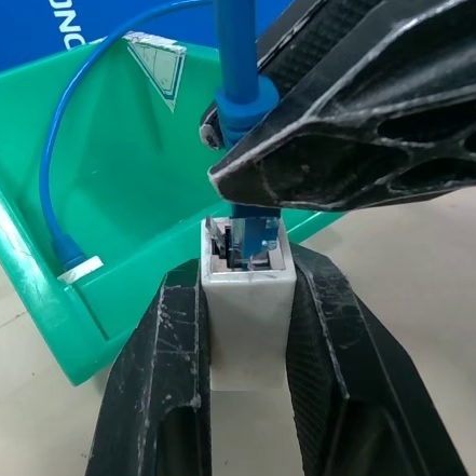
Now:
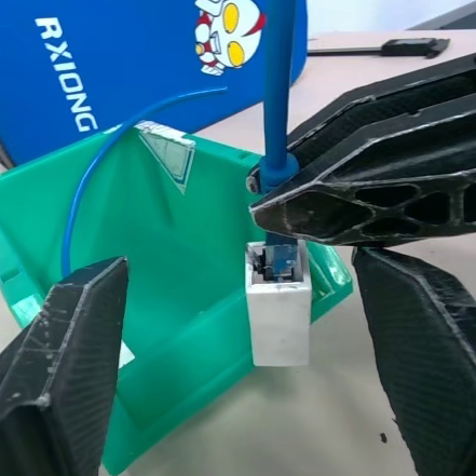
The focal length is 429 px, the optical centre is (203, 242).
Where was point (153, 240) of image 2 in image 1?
[140, 165]
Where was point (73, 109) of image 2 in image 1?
[62, 28]
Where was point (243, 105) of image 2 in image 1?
hidden
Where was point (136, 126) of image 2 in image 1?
[124, 37]
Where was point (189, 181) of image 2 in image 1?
[179, 96]
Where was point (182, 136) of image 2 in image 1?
[173, 43]
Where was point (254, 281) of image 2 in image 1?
moved
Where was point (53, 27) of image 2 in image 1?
out of view
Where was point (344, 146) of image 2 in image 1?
on the gripper
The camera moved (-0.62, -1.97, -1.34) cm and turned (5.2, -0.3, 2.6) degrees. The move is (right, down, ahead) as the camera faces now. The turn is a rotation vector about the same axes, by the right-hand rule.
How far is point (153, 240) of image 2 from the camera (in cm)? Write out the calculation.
In image 1: (140, 165)
Lens distortion: small
Without the rotation = (140, 165) rotated by (-5.2, 0.3, -2.6) degrees = (141, 208)
Parallax in y = 208 - 240 = -32 px
Pixels from centre = 208 - 242 = -34 px
Depth = (focal length * move down - pixels from centre * move ahead) / parallax = (429 * (-1.97) - (-34) * (-1.34)) / (-32) = (-845.13 - 45.56) / (-32) = -890.69 / (-32) = 27.8 cm
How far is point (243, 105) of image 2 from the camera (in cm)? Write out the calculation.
In image 1: hidden, so can't triangulate
Depth: about 46.1 cm
